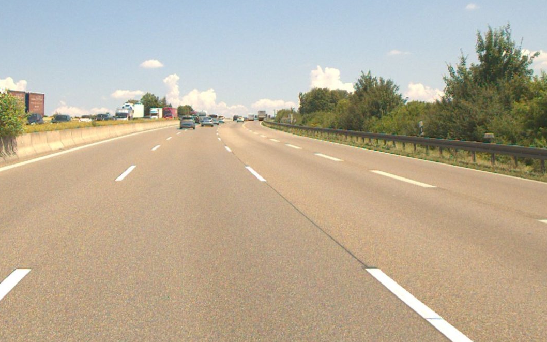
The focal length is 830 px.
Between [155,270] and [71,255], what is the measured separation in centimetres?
131

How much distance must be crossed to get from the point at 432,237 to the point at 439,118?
3677 centimetres

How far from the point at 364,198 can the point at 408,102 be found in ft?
143

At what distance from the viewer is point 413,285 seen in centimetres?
796

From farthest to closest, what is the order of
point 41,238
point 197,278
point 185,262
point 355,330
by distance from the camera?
point 41,238, point 185,262, point 197,278, point 355,330

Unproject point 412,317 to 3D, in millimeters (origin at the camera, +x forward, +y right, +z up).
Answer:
(6717, 1076, -1084)

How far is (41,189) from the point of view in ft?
55.7

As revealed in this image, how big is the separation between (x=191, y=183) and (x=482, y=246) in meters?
9.85

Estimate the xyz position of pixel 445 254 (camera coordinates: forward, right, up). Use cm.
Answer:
(990, 197, -91)

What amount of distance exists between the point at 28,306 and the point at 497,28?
128 feet

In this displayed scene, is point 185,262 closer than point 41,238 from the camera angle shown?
Yes

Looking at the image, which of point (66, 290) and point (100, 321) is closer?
point (100, 321)

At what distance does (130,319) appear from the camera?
20.9 ft

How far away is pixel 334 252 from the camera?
9752 mm

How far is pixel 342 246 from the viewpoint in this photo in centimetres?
1037

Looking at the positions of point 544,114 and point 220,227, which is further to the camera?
point 544,114

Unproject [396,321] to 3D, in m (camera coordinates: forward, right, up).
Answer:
(6.67, 0.94, -1.10)

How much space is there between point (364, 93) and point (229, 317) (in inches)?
2507

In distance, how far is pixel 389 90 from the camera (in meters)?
67.0

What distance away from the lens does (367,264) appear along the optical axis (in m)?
9.02

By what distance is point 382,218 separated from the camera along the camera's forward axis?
13164 mm

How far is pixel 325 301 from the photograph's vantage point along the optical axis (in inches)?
284

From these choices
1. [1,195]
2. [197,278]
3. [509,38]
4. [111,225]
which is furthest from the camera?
[509,38]
